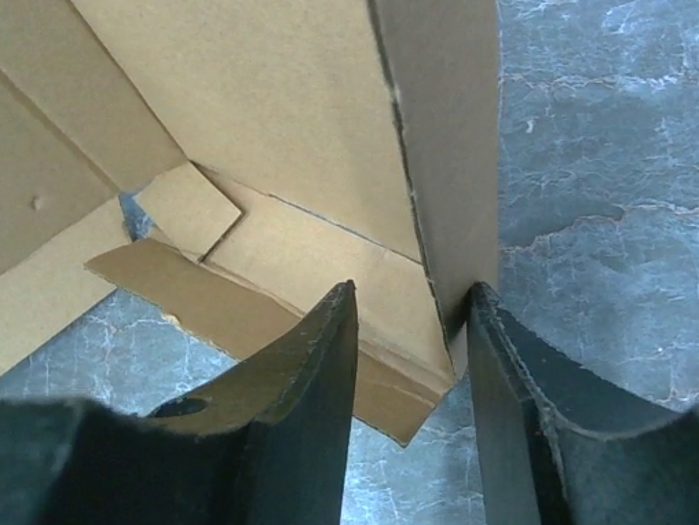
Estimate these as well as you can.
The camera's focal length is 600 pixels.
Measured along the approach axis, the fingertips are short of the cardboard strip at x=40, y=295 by 1.3 inches.
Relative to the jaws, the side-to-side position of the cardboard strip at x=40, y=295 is 5.2 inches left.
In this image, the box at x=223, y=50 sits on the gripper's left.
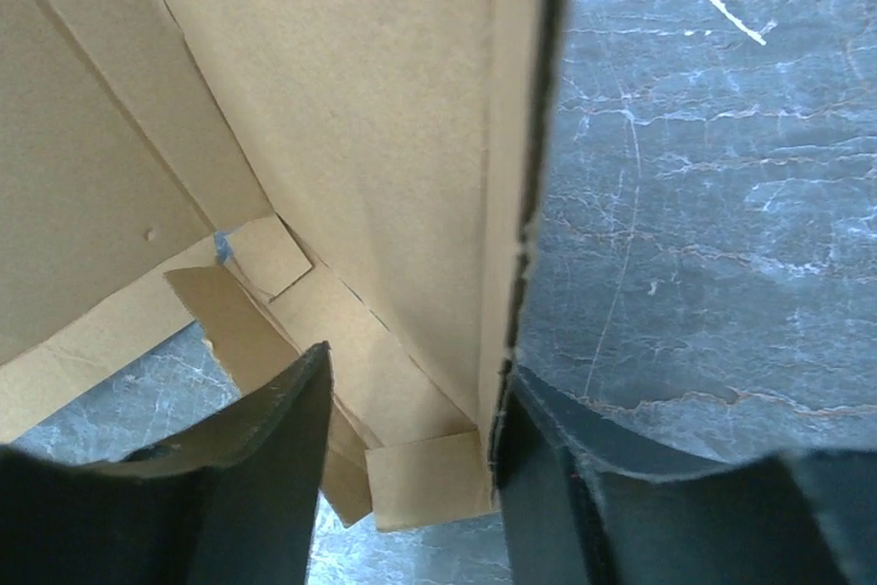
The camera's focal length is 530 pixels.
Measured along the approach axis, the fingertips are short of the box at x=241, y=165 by 3.4 inches.
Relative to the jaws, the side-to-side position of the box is 2.6 inches left.
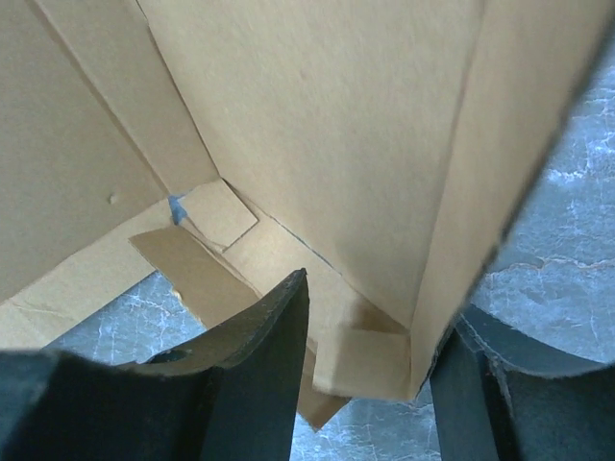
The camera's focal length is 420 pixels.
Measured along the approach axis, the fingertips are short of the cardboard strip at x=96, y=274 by 1.2 inches.
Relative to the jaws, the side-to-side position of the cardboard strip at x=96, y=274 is 5.2 inches left.
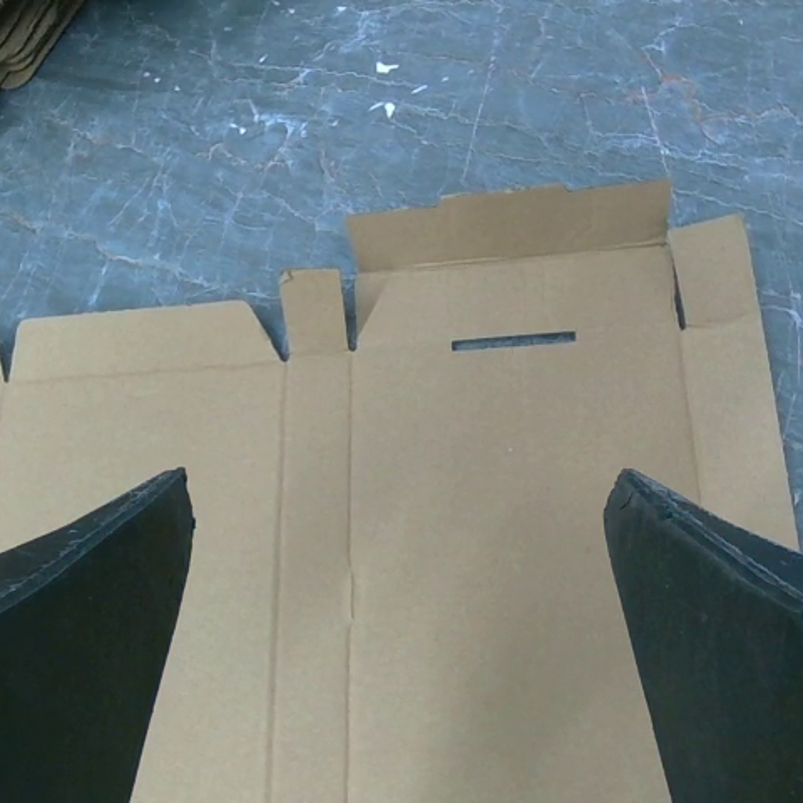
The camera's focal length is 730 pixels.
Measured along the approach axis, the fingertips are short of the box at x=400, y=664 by 0.4 inches.
